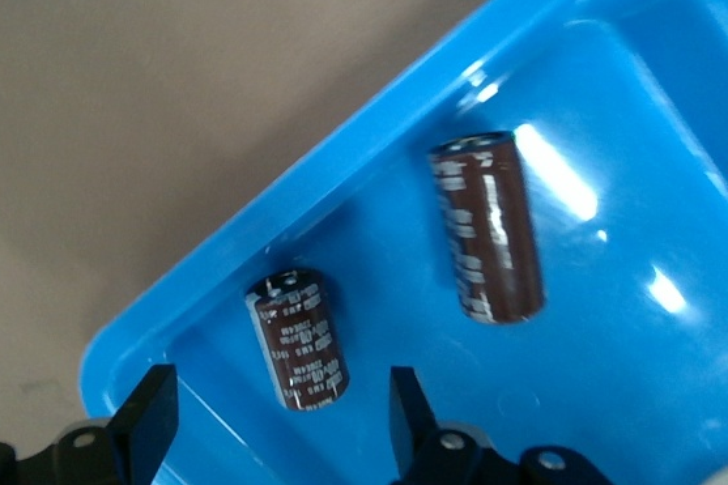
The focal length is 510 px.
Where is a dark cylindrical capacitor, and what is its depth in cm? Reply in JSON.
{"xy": [288, 302], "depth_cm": 17.6}
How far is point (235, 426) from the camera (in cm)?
22.5
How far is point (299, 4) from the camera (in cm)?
17.8
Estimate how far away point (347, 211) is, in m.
0.19
